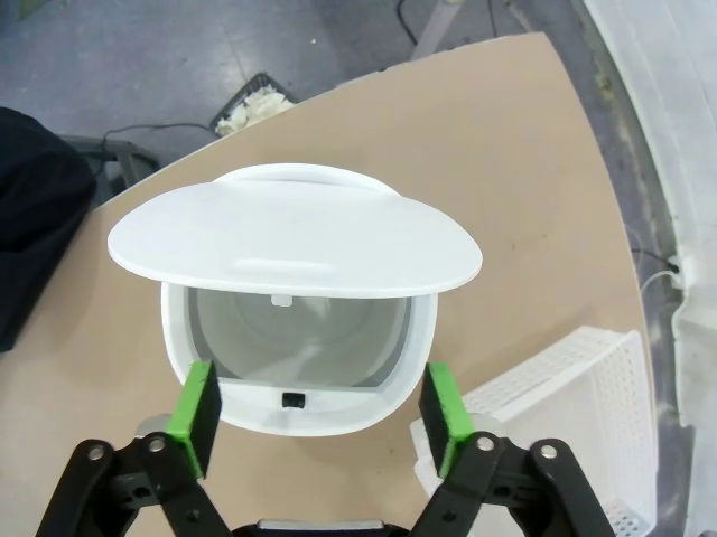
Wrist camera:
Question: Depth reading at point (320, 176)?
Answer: Depth: 0.178 m.

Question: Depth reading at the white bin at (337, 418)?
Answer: Depth: 0.200 m.

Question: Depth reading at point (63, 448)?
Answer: Depth: 0.318 m.

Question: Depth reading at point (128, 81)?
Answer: Depth: 1.082 m.

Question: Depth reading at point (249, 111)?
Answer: Depth: 1.066 m.

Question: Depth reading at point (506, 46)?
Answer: Depth: 0.313 m.

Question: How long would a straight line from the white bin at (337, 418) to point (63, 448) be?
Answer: Around 0.335 m.

